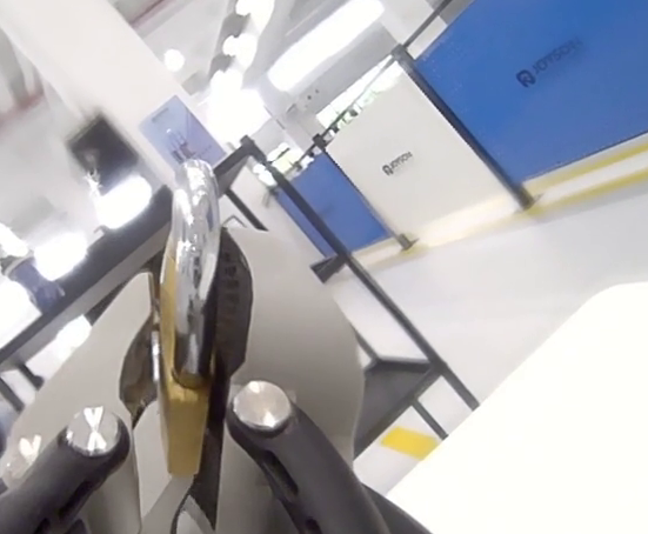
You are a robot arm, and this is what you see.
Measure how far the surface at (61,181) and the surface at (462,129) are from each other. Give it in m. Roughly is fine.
3.5 m.
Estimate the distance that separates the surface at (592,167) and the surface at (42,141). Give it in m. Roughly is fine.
4.0 m.
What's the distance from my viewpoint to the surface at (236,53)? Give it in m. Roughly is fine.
5.5 m.
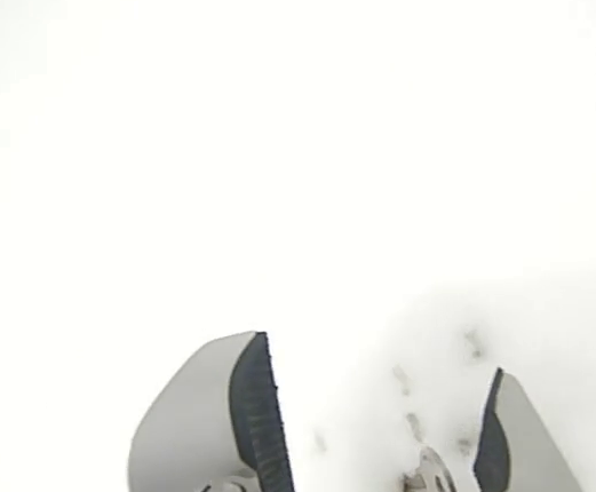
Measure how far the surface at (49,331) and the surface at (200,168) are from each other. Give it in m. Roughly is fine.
0.1 m.
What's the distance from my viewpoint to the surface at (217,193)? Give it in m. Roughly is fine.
0.2 m.
